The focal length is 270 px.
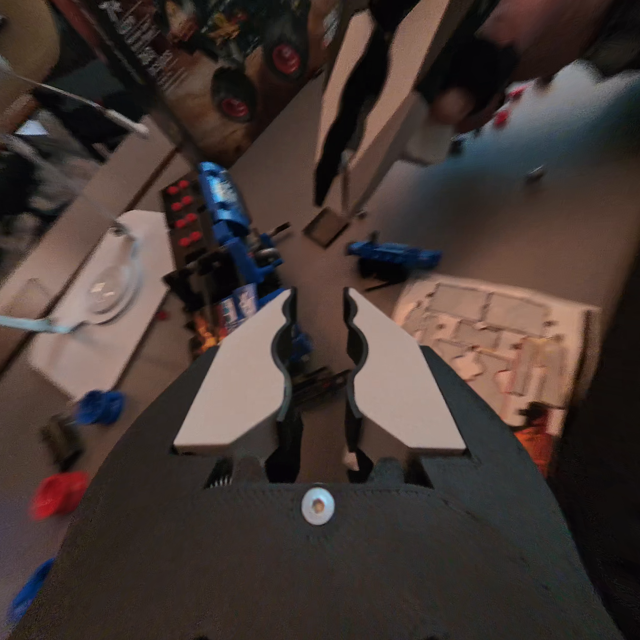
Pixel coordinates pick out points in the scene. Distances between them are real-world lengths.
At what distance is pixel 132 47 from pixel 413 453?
0.352 metres

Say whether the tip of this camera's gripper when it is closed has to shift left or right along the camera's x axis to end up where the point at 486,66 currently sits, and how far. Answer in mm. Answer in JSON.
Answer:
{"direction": "right", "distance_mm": 85}

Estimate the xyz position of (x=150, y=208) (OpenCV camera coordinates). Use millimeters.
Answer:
(-228, -149, 360)

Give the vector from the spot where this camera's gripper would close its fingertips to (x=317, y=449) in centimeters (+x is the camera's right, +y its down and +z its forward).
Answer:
(-0.2, 10.1, 2.6)

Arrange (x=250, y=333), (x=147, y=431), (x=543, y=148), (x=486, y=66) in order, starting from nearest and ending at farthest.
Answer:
1. (x=147, y=431)
2. (x=250, y=333)
3. (x=486, y=66)
4. (x=543, y=148)

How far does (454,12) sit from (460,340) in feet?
0.514

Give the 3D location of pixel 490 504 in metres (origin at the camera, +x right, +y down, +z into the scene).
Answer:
(0.034, 0.036, 0.053)

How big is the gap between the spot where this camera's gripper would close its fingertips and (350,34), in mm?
150

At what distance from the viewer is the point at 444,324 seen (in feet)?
0.589

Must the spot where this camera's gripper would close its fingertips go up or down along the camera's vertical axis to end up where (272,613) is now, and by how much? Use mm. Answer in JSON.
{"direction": "down", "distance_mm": 57}

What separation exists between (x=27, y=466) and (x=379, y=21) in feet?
1.508

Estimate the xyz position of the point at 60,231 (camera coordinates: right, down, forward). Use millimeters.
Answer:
(-411, -141, 425)

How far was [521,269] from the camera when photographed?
176 mm

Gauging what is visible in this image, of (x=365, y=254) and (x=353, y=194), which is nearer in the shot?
(x=353, y=194)

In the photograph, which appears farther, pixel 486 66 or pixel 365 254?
pixel 365 254

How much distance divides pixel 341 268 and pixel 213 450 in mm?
182

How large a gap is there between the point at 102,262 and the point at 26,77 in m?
0.198

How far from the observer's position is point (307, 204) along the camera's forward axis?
26.5cm

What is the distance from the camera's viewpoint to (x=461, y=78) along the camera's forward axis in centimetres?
13.8

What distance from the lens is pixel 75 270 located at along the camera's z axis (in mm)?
366

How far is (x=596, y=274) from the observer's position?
161mm

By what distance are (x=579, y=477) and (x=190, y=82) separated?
41.3cm

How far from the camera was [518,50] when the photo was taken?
0.141 meters

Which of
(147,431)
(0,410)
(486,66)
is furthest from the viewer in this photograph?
(0,410)

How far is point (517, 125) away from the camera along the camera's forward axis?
8.61 inches

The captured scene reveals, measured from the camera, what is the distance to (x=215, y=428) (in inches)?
2.63

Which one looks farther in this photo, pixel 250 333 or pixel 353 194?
pixel 353 194
